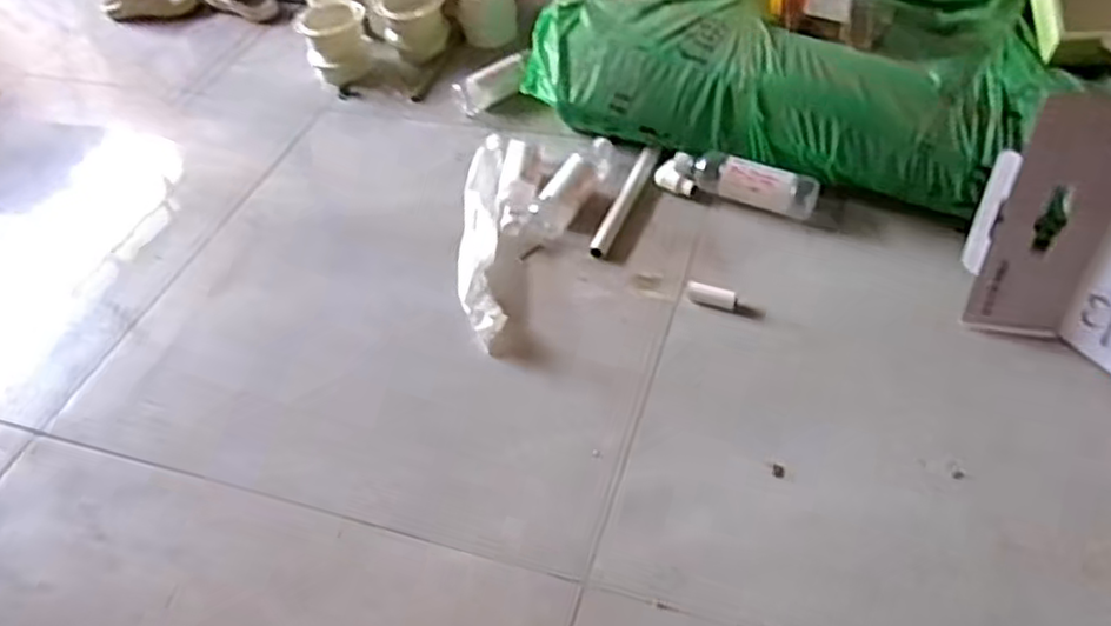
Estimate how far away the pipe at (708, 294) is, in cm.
118.1
